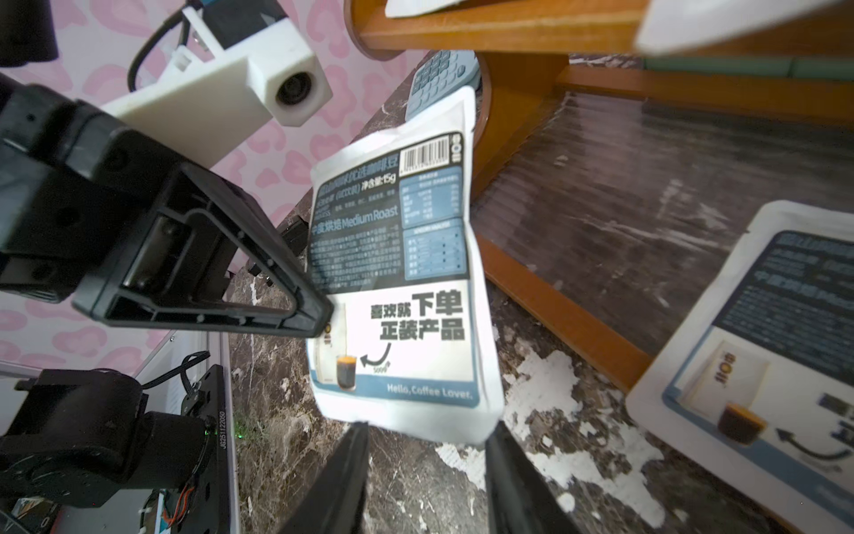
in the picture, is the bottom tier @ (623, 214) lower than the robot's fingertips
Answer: No.
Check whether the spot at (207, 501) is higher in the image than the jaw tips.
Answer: No.
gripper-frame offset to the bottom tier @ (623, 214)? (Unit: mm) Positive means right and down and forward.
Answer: (137, -26, 140)
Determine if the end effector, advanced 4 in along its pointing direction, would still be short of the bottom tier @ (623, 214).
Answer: Yes.
